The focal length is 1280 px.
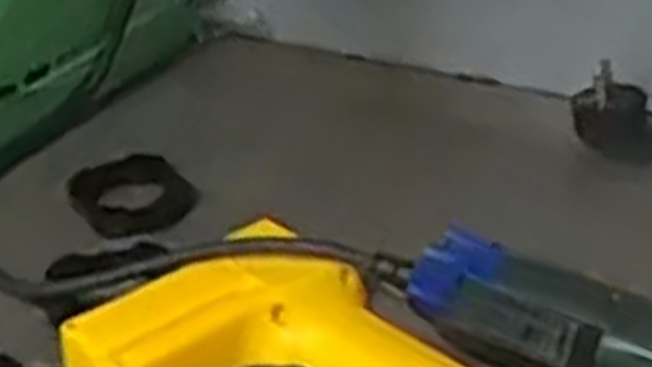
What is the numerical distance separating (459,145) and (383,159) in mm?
42

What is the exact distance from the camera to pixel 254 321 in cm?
48.5

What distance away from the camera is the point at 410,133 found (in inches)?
25.29

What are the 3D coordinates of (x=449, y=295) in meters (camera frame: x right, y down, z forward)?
(0.045, 0.041, 0.474)

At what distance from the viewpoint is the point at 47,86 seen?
64.3 centimetres

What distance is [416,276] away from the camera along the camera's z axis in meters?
0.483

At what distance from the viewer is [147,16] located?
2.286 ft

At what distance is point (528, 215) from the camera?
0.610 m

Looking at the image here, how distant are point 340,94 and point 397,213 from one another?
0.074 metres

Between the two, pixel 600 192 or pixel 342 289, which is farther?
pixel 600 192

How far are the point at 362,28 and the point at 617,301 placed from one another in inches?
13.72

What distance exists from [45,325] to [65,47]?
0.177 meters

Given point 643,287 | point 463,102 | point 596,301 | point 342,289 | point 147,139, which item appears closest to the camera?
point 596,301

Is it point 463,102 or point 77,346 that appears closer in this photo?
point 77,346

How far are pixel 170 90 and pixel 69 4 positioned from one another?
11.8cm

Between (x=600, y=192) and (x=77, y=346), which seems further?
(x=600, y=192)

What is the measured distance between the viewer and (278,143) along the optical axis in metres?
0.689

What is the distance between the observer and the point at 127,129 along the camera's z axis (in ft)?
2.451

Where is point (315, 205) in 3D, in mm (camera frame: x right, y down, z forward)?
(-6, 12, 672)

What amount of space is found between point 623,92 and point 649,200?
52 millimetres

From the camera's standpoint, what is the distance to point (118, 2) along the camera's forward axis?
0.668 metres

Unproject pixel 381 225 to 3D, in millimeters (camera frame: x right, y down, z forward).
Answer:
(28, 21, 650)

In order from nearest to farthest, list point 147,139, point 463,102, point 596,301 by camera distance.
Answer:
1. point 596,301
2. point 463,102
3. point 147,139
